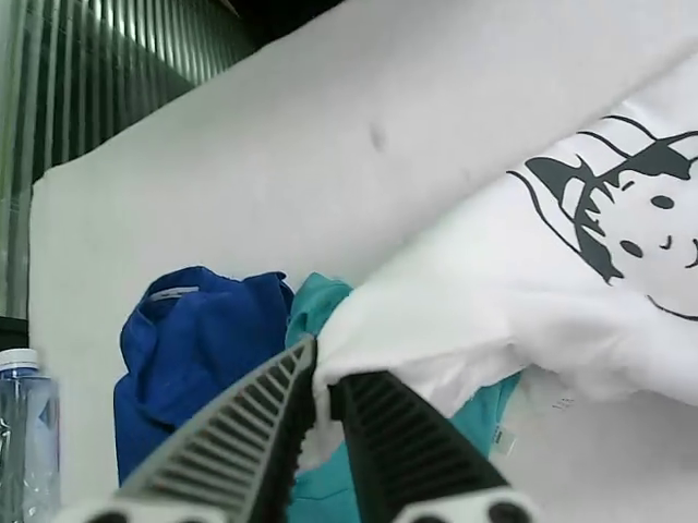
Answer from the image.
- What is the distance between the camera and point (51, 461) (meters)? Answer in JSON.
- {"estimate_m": 0.435}
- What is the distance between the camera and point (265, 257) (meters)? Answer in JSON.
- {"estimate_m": 0.394}
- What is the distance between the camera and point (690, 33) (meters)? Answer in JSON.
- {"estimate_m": 0.295}
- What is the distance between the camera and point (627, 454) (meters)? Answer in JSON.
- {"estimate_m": 0.257}
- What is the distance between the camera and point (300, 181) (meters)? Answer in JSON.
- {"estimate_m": 0.397}
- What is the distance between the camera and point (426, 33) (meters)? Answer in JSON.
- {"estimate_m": 0.381}
